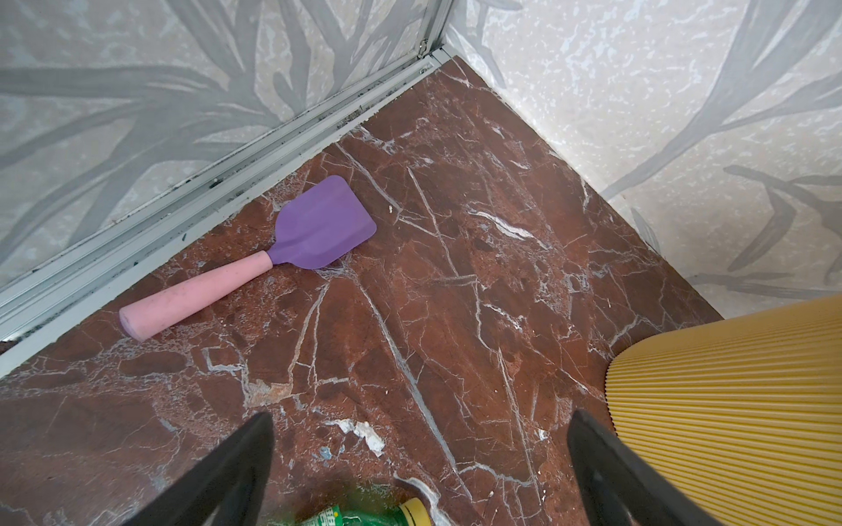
The pink handle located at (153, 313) closer than 20 inches to the fingertips? (Y/N)
=> Y
The purple spatula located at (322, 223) within 12 inches of the fingers' ends? (Y/N)
=> Y
